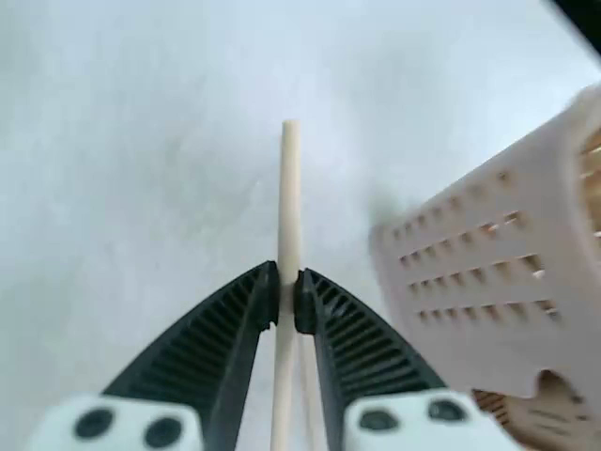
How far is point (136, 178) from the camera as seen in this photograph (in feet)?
0.84

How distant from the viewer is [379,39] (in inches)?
12.72

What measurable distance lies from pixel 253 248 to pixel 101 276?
8.5cm

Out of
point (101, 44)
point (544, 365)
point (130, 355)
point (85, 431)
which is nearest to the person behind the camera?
point (85, 431)

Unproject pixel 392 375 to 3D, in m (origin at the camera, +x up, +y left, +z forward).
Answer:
(-0.032, -0.020, 0.088)

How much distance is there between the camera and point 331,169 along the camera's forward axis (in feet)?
0.92

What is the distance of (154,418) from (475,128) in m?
0.31

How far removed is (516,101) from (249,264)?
0.24m

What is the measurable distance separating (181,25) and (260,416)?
0.830 ft

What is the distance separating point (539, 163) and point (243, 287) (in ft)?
0.34

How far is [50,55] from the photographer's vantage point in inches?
10.54

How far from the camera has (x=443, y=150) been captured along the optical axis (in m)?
0.30

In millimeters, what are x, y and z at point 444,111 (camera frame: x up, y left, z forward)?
(80, -110, 316)

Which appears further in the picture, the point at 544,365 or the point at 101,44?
the point at 101,44

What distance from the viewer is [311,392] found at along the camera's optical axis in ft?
0.80

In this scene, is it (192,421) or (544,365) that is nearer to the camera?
(192,421)

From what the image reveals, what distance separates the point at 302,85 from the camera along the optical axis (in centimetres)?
29.5

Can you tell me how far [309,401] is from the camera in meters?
0.24

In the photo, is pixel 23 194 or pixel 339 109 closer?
pixel 23 194

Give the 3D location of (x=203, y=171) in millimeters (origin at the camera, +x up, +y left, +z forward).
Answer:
(30, 57, 264)

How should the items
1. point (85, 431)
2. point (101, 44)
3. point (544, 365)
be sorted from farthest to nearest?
point (101, 44) → point (544, 365) → point (85, 431)

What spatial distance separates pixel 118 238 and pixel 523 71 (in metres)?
0.32

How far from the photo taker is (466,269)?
0.19 metres
